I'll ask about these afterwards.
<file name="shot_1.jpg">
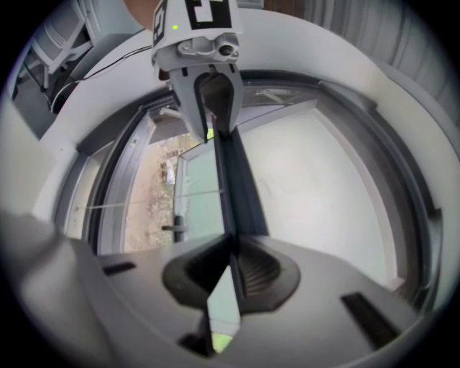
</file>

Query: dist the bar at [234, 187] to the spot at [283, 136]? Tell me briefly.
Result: Best guess: 40.3 cm.
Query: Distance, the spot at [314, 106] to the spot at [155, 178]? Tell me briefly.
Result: Roughly 204.6 cm.
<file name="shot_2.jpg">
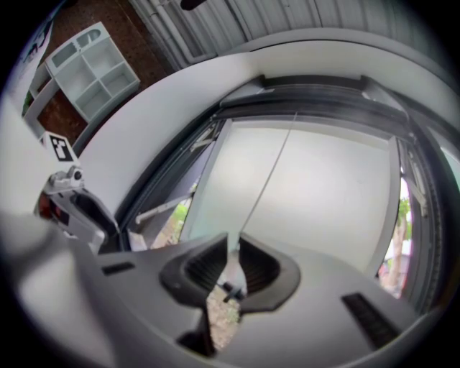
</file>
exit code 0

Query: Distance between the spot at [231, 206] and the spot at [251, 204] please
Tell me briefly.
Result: Around 9.1 cm.
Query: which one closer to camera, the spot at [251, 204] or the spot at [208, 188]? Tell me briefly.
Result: That would be the spot at [251, 204].
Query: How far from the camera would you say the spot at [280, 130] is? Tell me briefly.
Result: I'd estimate 43.3 cm.
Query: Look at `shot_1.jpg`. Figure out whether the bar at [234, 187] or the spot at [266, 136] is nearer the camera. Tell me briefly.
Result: The bar at [234, 187] is closest.
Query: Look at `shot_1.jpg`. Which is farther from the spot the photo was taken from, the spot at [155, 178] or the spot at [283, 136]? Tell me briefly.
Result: The spot at [155, 178], by depth.
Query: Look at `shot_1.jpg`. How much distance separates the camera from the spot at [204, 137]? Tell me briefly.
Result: About 13.9 cm from the camera.
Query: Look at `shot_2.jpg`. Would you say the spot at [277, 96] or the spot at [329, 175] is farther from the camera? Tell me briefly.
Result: The spot at [277, 96] is the more distant one.
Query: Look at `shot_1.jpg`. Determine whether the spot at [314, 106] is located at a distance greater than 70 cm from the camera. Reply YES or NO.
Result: NO
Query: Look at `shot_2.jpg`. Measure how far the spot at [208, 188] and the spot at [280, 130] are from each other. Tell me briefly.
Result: Around 45.4 cm, point to point.
